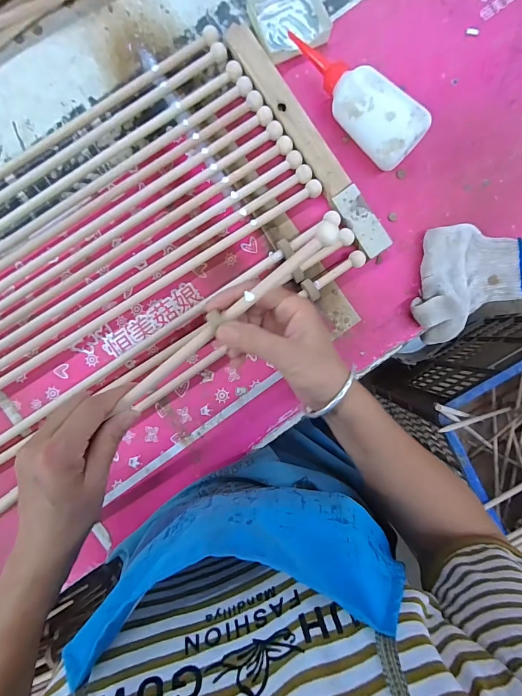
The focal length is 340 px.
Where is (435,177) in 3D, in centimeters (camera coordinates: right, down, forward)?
(20.6, -20.0, 40.5)

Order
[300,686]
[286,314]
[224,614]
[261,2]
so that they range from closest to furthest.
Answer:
[300,686] → [224,614] → [286,314] → [261,2]

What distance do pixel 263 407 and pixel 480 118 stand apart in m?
0.425

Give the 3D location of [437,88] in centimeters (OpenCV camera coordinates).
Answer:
(20.4, -29.9, 39.7)

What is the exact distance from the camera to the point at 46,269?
39.7 centimetres

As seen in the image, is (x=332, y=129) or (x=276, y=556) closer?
(x=276, y=556)

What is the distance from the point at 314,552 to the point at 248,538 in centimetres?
4.5

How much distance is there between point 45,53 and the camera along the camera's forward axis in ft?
1.279

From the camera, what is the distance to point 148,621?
0.221m

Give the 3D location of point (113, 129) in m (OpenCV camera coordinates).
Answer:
(-0.170, -0.251, 0.396)

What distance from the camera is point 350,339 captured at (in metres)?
0.409

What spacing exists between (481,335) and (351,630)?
94.8cm

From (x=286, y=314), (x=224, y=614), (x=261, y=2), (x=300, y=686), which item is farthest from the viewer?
(x=261, y=2)

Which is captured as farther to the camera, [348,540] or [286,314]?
[286,314]

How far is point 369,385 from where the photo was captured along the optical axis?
40.72 inches

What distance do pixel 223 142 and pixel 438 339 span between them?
1.124ft

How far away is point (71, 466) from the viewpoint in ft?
0.855

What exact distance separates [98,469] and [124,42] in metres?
0.460

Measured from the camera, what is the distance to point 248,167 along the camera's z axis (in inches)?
15.41

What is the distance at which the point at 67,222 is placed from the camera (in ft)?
1.297

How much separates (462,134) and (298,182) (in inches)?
8.03

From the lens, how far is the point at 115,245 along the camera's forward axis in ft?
1.310

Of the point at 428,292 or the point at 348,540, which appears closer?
the point at 348,540
